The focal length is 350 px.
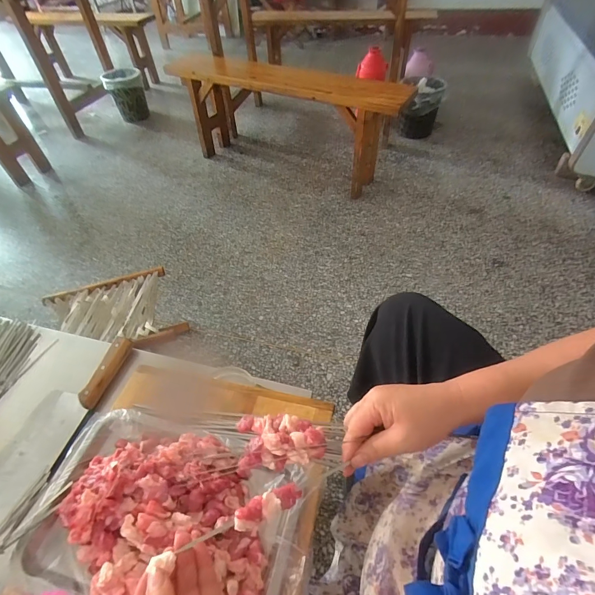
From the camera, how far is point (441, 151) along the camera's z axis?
193.8cm

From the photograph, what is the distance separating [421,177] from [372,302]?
895 millimetres

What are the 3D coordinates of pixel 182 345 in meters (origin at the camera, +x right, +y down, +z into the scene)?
(-0.376, 0.159, 1.152)

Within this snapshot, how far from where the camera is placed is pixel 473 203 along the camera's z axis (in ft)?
5.272

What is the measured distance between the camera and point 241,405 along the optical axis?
521 mm

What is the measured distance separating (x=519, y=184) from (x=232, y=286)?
1.456 metres

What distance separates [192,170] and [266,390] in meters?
1.694

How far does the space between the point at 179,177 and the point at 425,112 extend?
4.531ft

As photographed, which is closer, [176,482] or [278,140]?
[176,482]

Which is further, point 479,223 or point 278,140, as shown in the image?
point 278,140

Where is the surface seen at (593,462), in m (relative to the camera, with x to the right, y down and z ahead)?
(0.154, 0.086, 0.183)

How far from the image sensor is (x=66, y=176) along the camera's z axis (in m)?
1.912

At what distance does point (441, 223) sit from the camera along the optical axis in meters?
1.513

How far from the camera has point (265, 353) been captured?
1.130 metres

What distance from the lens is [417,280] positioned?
1311 millimetres

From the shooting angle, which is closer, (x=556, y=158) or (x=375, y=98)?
(x=375, y=98)

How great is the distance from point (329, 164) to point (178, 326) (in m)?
1.212

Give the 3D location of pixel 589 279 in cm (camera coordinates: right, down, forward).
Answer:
(106.8, -6.7, 128.4)

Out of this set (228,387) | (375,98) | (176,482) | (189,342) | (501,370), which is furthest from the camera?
(375,98)

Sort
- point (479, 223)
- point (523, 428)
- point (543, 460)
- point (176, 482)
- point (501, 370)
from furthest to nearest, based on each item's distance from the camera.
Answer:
point (479, 223) → point (176, 482) → point (501, 370) → point (523, 428) → point (543, 460)

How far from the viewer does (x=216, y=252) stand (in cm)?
144.5

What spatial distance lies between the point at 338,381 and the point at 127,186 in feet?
4.959

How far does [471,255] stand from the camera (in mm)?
1375
